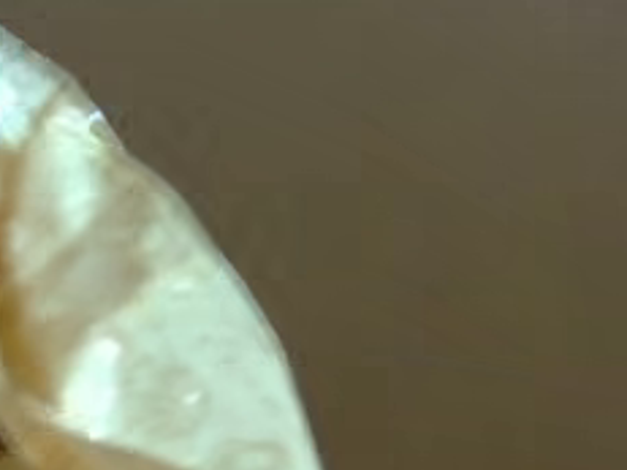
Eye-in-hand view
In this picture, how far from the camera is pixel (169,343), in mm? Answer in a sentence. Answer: The range from the camera to pixel (169,343) is 93 millimeters.
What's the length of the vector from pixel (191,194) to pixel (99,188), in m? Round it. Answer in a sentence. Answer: distance from pixel (191,194) to pixel (99,188) is roughly 0.23 meters
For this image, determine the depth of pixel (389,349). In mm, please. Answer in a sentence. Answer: The estimated depth of pixel (389,349) from the camera is 418 millimeters.
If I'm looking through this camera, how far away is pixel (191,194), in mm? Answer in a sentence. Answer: The distance between the lens and pixel (191,194) is 332 millimeters.
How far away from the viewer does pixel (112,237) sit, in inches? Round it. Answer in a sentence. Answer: Measured from the camera, pixel (112,237) is 4 inches away.
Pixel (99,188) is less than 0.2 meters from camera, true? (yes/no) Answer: yes
